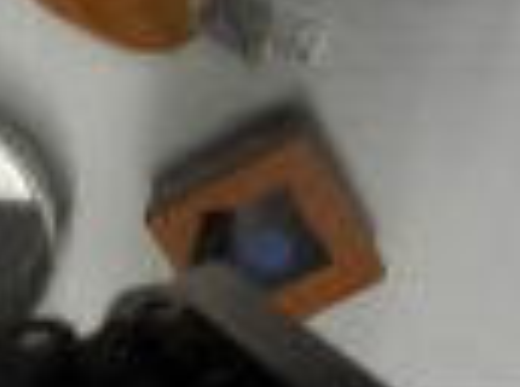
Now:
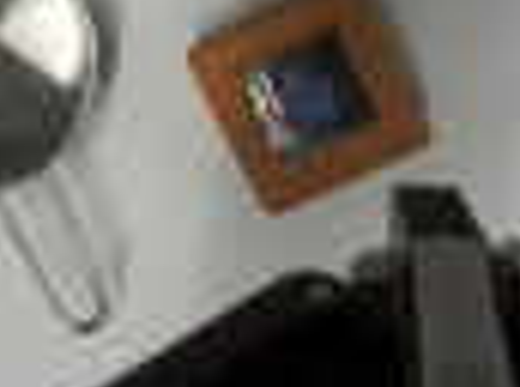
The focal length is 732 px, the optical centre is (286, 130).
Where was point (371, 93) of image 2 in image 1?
[324, 239]
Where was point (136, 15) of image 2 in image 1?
[88, 167]
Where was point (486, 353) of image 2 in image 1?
on the gripper
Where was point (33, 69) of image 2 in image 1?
out of view
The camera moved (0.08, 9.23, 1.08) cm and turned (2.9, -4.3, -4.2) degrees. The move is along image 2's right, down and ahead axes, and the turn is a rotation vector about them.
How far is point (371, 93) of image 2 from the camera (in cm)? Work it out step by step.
In image 1: (324, 239)
Lens distortion: small
Without the rotation = (324, 239) rotated by (-2.9, 4.3, 4.2) degrees = (370, 283)
Parallax in y = 283 − 93 = 190 px
Pixels from centre = 283 − 130 = 153 px
Depth = (focal length × move down − pixels from centre × move ahead) ÷ parallax = (732 × 9.23 − 153 × 1.08) ÷ 190 = (6756.36 − 165.24) ÷ 190 = 6591.12 ÷ 190 = 34.7 cm
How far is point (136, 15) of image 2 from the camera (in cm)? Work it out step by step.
In image 1: (88, 167)
Lens distortion: small
Without the rotation = (88, 167) rotated by (-2.9, 4.3, 4.2) degrees = (142, 191)
Parallax in y = 191 − 15 = 176 px
Pixels from centre = 191 − 130 = 61 px
Depth = (focal length × move down − pixels from centre × move ahead) ÷ parallax = (732 × 9.23 − 61 × 1.08) ÷ 176 = (6756.36 − 65.88) ÷ 176 = 6690.48 ÷ 176 = 38.0 cm
